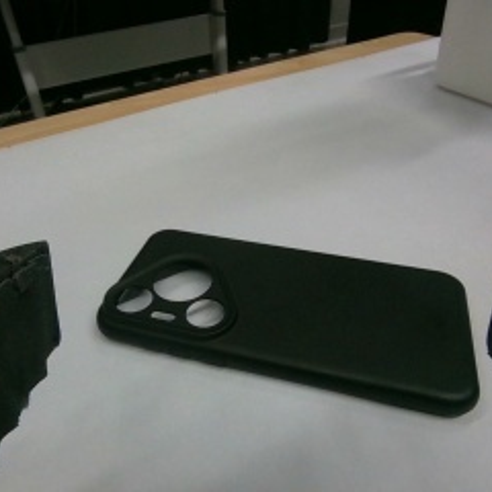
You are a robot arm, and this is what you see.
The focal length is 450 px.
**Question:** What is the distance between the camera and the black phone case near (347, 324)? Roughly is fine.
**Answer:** 20 centimeters

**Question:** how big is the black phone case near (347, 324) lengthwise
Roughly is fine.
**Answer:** 16 centimeters

